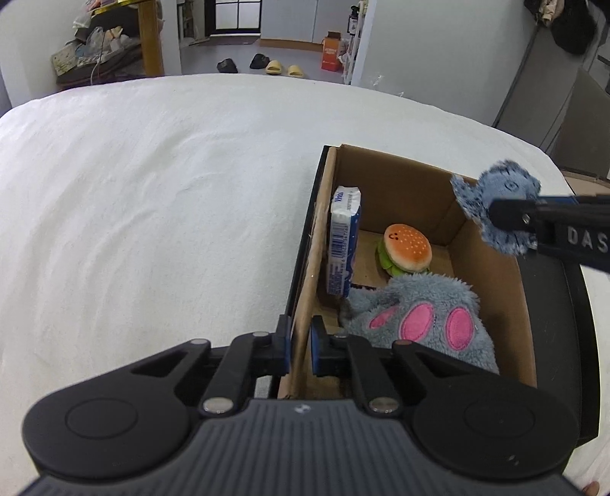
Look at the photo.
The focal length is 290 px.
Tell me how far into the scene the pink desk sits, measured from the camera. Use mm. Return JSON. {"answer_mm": null}
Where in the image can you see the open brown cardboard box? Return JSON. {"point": [416, 183]}
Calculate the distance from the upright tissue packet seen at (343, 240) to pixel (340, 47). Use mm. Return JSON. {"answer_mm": 2081}
